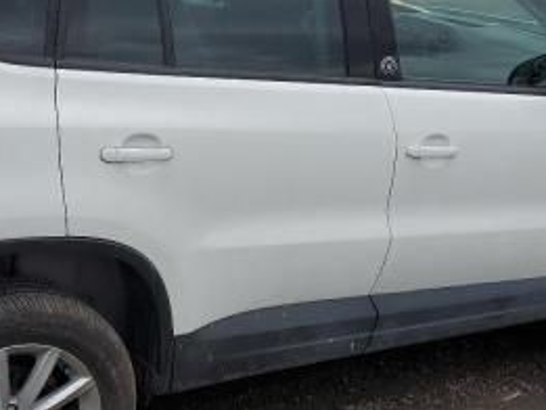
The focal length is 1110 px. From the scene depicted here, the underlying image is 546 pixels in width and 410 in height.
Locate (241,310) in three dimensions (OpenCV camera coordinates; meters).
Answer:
(-0.09, 0.30, 3.20)

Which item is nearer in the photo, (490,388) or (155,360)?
(155,360)

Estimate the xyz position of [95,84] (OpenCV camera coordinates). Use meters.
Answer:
(-0.45, -0.30, 2.76)

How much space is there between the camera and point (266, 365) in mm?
3319

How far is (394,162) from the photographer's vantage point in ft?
11.1

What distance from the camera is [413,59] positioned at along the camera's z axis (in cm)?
347

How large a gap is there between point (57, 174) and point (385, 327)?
4.39 feet

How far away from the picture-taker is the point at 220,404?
3.88 metres

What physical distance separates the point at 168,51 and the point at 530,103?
1360 mm

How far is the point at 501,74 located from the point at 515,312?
2.77ft

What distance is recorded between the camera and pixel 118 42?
2.86 metres

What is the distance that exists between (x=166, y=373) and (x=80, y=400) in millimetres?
269

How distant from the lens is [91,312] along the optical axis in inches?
113

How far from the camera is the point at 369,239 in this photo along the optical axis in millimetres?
3403

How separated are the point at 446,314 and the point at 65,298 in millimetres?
1427

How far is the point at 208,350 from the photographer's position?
316 cm

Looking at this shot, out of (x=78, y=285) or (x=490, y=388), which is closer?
(x=78, y=285)

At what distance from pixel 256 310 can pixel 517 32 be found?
136cm

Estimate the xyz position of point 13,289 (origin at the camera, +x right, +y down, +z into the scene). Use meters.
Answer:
(-0.65, 0.21, 2.75)

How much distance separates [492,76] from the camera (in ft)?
12.1
